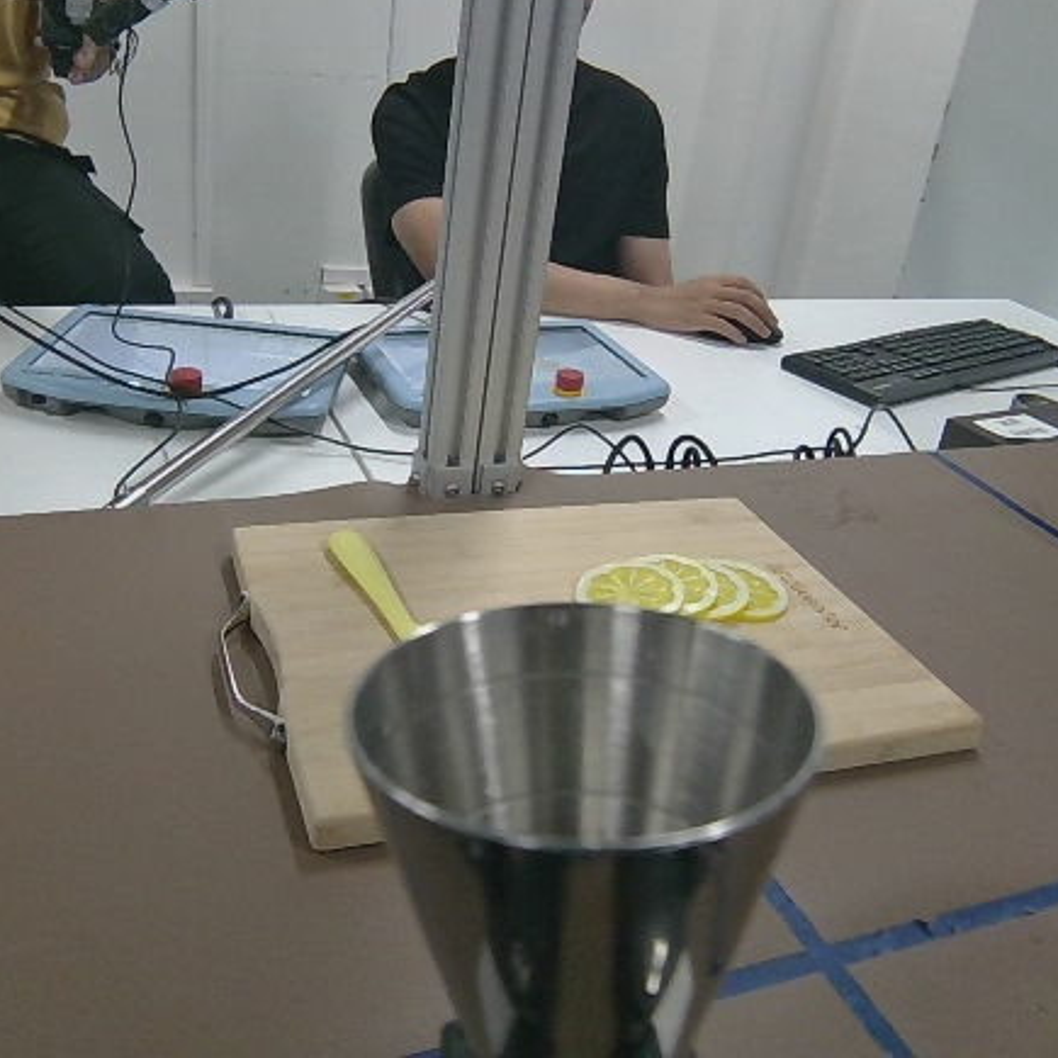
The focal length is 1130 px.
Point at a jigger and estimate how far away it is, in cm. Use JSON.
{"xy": [584, 772], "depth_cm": 14.8}
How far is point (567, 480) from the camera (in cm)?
76.6
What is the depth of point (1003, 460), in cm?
90.4
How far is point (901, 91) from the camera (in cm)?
244.7
